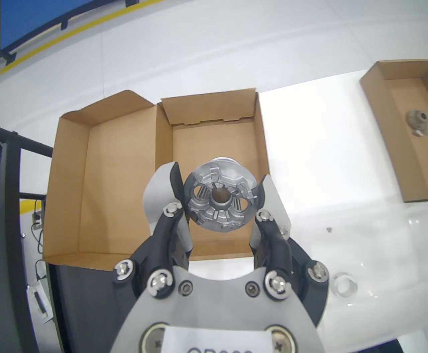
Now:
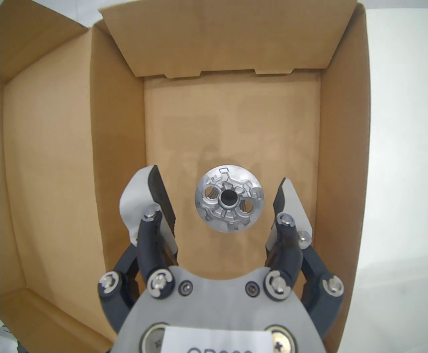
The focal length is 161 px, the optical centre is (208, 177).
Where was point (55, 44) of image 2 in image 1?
[137, 110]
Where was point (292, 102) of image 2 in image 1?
[242, 131]
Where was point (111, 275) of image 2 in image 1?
on the gripper
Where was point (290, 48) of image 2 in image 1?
[235, 110]
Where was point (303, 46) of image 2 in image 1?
[239, 109]
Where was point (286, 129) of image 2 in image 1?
[240, 143]
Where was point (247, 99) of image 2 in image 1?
[221, 131]
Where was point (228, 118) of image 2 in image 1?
[213, 140]
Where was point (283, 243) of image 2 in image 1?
on the gripper
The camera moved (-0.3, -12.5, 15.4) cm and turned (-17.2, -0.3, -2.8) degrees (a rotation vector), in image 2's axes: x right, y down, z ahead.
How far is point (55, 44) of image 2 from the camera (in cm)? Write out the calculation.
Same point in image 1: (137, 110)
Lens distortion: too large to triangulate
Estimated depth ~ 13.1 cm
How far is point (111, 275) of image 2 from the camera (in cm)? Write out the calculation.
Same point in image 1: it moves with the camera, so can't triangulate
Estimated depth ~ 7.6 cm
